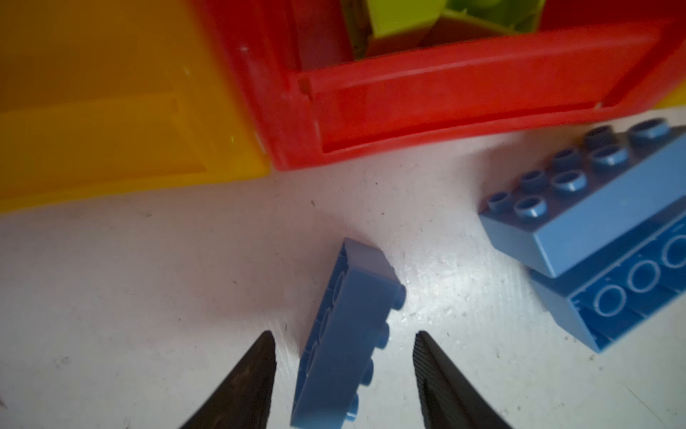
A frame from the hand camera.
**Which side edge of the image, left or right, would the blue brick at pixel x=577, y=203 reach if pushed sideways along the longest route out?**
left

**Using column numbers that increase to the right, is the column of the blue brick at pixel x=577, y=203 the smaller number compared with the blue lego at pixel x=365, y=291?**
no

